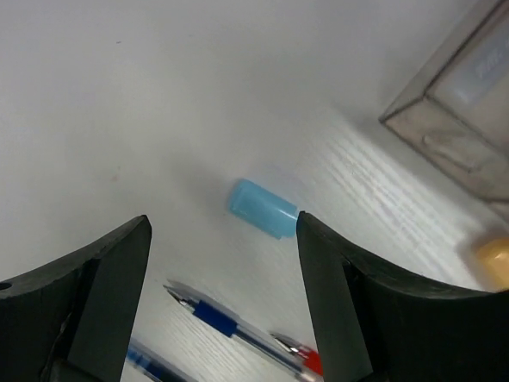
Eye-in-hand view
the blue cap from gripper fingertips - 7 centimeters
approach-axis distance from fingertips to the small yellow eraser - 1 centimeter
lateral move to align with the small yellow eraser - right by 15 centimeters
